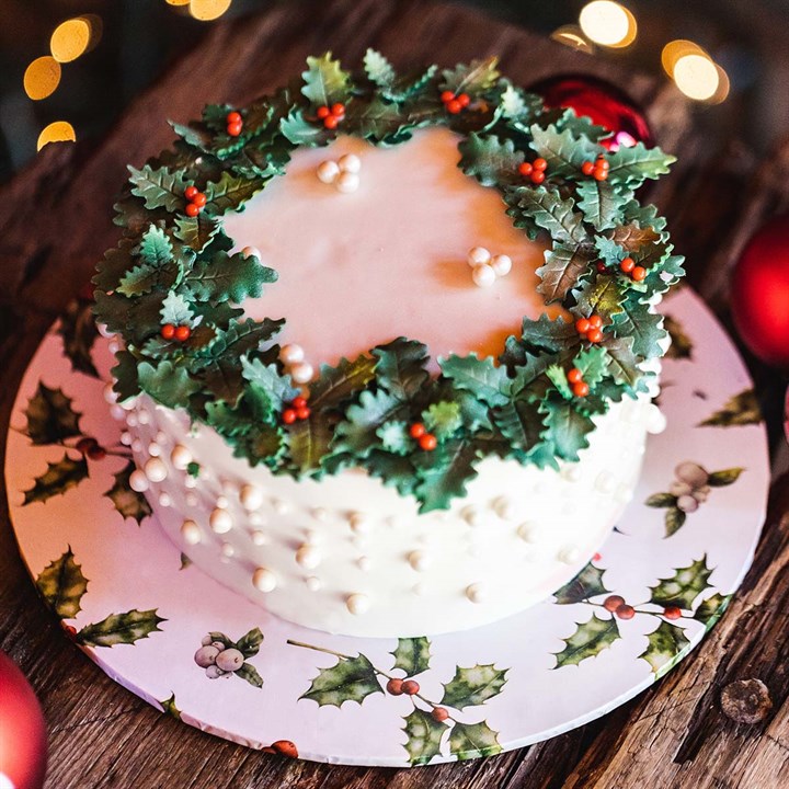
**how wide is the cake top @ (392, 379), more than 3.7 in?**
Yes

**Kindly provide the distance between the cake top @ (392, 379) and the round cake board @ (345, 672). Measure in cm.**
Roughly 11.4 cm

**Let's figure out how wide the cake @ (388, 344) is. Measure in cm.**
Roughly 20.4 cm

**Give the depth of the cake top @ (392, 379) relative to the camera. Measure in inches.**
Roughly 21.3 in

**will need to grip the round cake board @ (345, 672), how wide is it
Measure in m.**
Roughly 0.253 m

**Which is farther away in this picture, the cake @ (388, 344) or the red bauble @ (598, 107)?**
The red bauble

